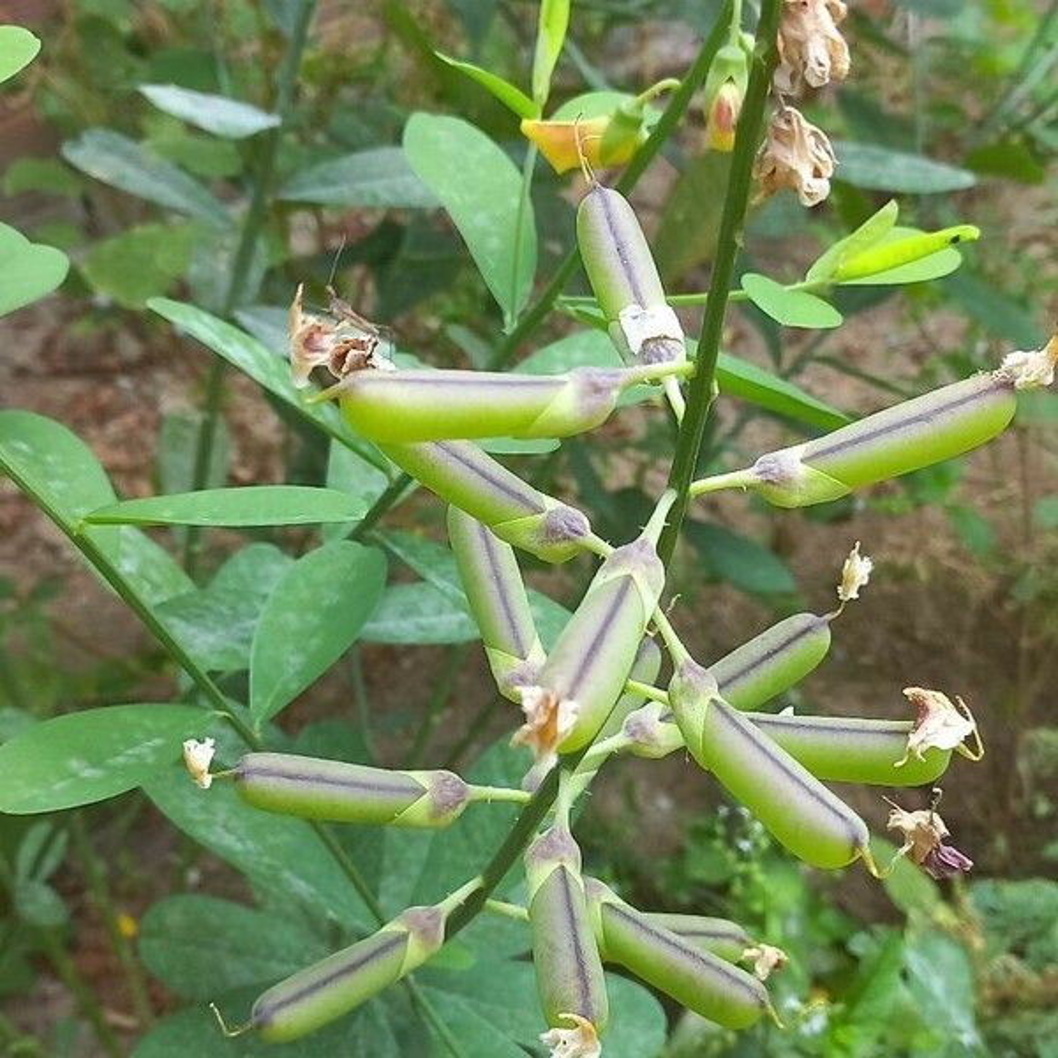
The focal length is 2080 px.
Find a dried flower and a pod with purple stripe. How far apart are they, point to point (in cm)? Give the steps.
Dried flower: at (794, 159), depth ≈ 28.2 cm
Pod with purple stripe: at (482, 402), depth ≈ 27.9 cm
Offset in the image plane ≈ 5.4 cm
Depth offset = 28.2 − 27.9 = 0.3 cm
Total distance = √(offset in the image plane² + depth offset²) = √(5.4² + 0.3²) = 5.4 cm
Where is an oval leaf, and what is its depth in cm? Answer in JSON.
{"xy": [233, 506], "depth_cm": 31.9}
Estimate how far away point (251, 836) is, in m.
0.396
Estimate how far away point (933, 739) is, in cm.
29.7
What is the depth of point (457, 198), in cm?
39.4
